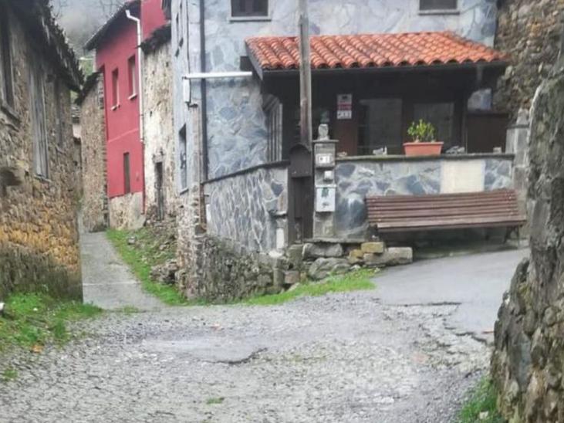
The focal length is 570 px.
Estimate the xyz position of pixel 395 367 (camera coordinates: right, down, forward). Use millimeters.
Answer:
(784, 1099, 4119)

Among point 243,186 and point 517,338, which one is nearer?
point 517,338

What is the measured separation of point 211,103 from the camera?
1157 cm

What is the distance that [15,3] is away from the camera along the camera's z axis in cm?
667

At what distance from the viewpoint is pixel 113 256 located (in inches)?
668

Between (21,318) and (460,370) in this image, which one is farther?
(21,318)

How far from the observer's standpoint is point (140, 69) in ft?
61.2

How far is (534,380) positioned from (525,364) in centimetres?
14

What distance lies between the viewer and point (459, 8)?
40.6 ft

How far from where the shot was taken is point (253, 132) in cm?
1183

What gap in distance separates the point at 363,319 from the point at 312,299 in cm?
137

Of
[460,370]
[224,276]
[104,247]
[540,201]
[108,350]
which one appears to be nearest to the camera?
[540,201]

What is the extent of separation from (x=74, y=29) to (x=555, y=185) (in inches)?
1372

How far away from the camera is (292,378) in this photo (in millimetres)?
3955

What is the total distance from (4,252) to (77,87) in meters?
6.38

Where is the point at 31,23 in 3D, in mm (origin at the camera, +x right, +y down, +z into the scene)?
(-3423, -2575, 7381)

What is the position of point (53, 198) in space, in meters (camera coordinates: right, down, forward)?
(-3.70, -0.21, 8.80)

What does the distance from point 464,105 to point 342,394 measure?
908cm

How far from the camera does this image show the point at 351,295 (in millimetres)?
6945

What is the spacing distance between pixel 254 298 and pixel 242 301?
0.37 metres

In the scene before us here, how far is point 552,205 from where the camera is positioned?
253 centimetres

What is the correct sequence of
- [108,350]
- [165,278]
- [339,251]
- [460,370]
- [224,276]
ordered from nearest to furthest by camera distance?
[460,370] < [108,350] < [339,251] < [224,276] < [165,278]

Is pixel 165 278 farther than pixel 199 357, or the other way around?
pixel 165 278
